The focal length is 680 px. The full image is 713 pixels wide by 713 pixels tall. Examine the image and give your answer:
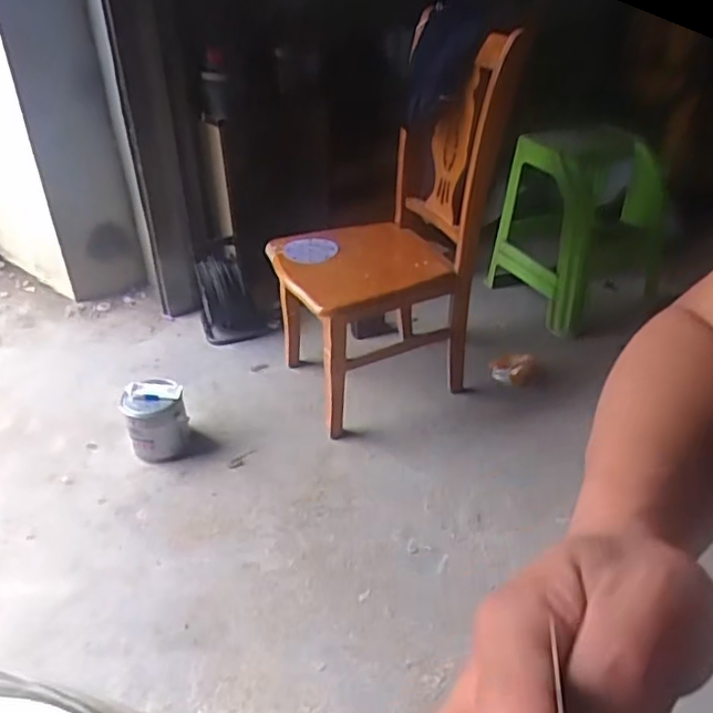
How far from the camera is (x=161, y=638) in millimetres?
1320

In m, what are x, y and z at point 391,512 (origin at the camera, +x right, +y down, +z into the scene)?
(0.076, 0.338, 1.477)

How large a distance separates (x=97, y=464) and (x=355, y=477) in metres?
0.673

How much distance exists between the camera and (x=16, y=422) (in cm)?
188.7

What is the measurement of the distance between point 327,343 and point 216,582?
0.594 metres

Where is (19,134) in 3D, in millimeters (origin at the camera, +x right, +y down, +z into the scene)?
(-1035, -682, 2090)

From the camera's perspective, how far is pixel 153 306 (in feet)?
7.749

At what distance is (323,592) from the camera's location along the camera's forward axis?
1389mm

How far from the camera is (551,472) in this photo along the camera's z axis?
152.2cm

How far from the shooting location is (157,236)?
223.1 cm

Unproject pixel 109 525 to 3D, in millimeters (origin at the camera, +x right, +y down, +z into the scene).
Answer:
(-565, 386, 1555)

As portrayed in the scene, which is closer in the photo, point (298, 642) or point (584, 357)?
point (298, 642)

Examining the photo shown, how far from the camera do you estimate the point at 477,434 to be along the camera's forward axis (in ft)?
5.452

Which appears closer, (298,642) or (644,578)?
(644,578)

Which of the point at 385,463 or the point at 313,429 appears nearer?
the point at 385,463

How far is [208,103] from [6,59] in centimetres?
55.8

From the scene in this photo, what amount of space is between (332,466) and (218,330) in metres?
0.760

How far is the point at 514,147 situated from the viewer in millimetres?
2313

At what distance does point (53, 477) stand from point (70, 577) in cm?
34.7

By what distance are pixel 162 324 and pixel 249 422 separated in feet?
2.091

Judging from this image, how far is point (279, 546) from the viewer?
4.808ft

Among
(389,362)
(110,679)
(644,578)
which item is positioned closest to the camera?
(644,578)

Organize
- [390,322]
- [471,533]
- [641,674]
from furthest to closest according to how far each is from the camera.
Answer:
[390,322], [471,533], [641,674]
